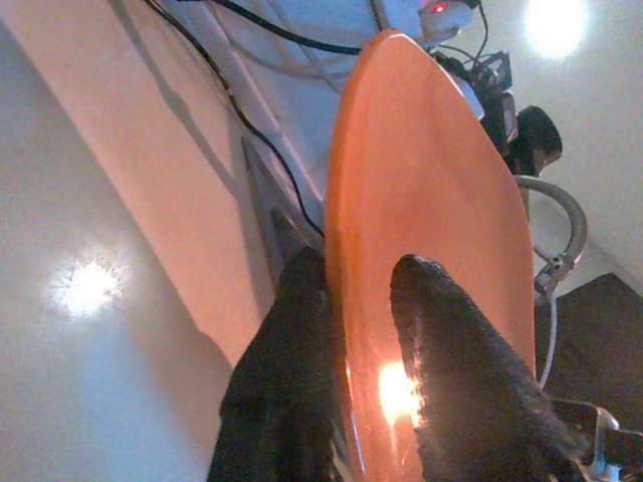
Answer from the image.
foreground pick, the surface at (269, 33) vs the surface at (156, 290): the surface at (156, 290)
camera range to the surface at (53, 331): 9.6 cm
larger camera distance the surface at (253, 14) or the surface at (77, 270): the surface at (253, 14)
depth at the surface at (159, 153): 20.4 cm
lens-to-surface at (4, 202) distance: 10.1 cm
